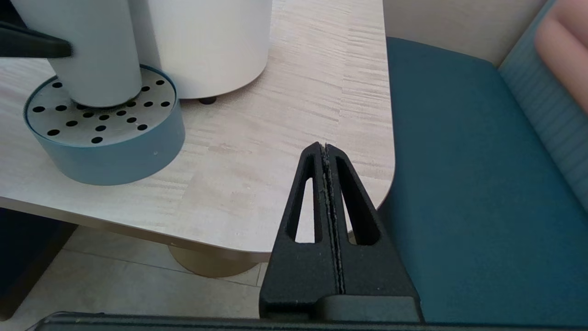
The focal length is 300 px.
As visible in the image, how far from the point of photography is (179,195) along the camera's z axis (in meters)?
0.270

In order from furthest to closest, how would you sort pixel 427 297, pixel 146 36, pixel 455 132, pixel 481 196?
pixel 455 132
pixel 481 196
pixel 427 297
pixel 146 36

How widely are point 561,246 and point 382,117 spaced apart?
0.592 metres

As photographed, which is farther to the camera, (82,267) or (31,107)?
(82,267)

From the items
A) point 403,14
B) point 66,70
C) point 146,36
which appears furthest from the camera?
point 403,14

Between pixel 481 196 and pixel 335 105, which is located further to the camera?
pixel 481 196

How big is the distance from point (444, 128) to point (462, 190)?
0.726 feet

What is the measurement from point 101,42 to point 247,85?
7.48 inches

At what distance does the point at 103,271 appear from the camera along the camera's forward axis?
954mm

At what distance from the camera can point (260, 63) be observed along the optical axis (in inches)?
14.53

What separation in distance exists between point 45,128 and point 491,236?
773mm

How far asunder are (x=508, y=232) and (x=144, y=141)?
29.33 inches

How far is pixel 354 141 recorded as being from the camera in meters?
0.352

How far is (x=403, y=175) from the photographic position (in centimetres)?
72.8

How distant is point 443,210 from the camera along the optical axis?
676mm

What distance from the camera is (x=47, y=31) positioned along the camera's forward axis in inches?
7.89

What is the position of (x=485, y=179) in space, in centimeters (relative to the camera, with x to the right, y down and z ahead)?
(48.4, 3.2, 75.5)

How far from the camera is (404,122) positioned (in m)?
0.864

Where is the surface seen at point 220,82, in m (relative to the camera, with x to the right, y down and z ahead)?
(-0.083, -0.094, 0.330)

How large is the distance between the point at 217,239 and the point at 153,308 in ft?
2.731

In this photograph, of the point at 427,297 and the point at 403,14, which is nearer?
the point at 427,297

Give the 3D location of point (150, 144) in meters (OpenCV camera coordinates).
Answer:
(-0.125, -0.020, 0.256)

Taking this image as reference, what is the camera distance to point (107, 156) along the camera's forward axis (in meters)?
0.239
